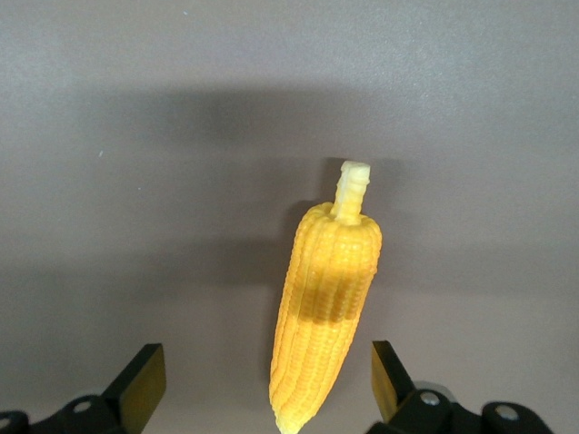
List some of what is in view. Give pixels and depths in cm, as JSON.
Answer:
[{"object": "corn", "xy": [331, 290], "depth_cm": 18.5}]

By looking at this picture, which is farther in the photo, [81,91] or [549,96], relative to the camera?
[81,91]

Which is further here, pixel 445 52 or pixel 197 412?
pixel 197 412

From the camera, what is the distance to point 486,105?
0.190m

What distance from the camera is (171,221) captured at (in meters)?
0.232

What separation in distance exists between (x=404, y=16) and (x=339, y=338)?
0.175 metres

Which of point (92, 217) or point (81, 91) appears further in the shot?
point (92, 217)

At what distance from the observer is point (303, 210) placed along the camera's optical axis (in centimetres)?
22.0

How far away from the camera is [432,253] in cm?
22.2

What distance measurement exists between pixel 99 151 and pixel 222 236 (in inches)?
3.67

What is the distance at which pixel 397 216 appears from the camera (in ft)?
0.708

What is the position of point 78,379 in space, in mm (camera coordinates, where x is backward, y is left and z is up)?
(-288, 174, -134)

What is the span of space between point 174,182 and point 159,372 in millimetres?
117

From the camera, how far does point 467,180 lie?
0.670 ft

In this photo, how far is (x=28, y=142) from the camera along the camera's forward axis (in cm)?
22.3

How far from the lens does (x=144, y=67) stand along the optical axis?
201mm

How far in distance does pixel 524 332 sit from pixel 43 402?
0.387 metres

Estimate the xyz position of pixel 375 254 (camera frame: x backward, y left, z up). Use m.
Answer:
(-0.187, -0.046, -0.020)
